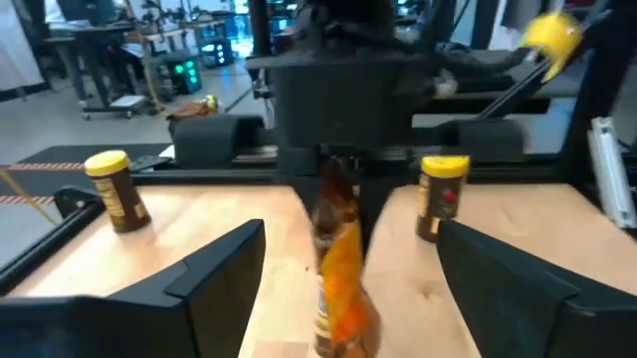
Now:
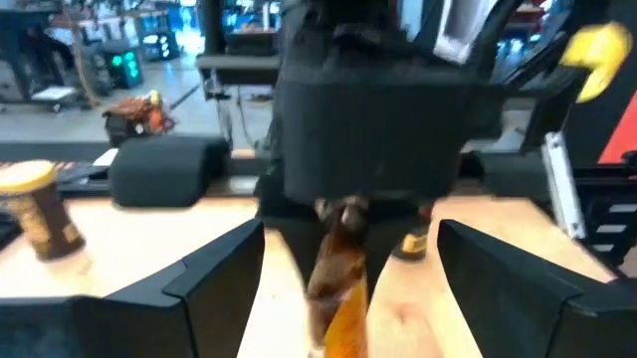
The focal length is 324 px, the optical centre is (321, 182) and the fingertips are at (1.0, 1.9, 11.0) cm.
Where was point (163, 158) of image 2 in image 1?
[205, 129]
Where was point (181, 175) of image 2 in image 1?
[214, 142]
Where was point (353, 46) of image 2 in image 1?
[343, 35]
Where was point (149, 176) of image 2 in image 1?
[192, 143]
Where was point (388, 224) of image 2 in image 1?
[379, 182]
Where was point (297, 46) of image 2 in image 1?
[299, 39]
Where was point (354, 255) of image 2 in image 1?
[345, 202]
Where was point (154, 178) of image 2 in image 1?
[196, 144]
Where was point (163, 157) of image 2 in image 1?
[205, 128]
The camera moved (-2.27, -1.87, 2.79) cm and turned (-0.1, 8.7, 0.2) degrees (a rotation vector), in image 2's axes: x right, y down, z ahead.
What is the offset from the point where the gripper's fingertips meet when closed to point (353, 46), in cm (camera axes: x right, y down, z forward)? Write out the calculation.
Same point in image 1: (343, 35)
Lens distortion: small
With the camera's turn undone = (343, 35) rotated by (0.1, -8.7, -0.2) degrees = (293, 34)
Shift in x = 293 - 353 = -60 px
Pixels from centre = 293 - 321 = -28 px
Depth = (focal length * move right - pixels from centre * move ahead) / shift = (324 * (-2.27) - (-28) * 2.79) / (-60) = (-735.48 - (-78.12)) / (-60) = -657.36 / (-60) = 11.0 cm
Right of the camera = (x - centre x) * depth / focal length = (353 - 321) * 11.0 / 324 = 1.1 cm
Down from the camera = (y - centre y) * depth / focal length = (46 - 182) * 11.0 / 324 = -4.6 cm
From the fingertips = (right, down, depth) - fingertips = (1.1, -4.6, 11.0) - (1.0, 1.9, 11.0) = (0.1, -6.5, 0.0) cm
Would the fingertips close on that exact spot? no
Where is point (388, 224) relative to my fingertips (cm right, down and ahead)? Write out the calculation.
Same point in image 1: (379, 182)
Lens distortion: small
With the camera's turn undone = (379, 182) rotated by (0.1, -8.7, -0.2) degrees = (329, 181)
Shift in x = 329 - 388 = -59 px
Pixels from centre = 329 - 321 = 8 px
Depth = (focal length * move right - pixels from centre * move ahead) / shift = (324 * (-2.27) - 8 * 2.79) / (-59) = (-735.48 - 22.32) / (-59) = -757.8 / (-59) = 12.8 cm
Right of the camera = (x - centre x) * depth / focal length = (388 - 321) * 12.8 / 324 = 2.6 cm
Down from the camera = (y - centre y) * depth / focal length = (224 - 182) * 12.8 / 324 = 1.7 cm
From the fingertips = (right, down, depth) - fingertips = (2.6, 1.7, 12.8) - (1.0, 1.9, 11.0) = (1.6, -0.2, 1.8) cm
Would the fingertips close on that exact spot? no
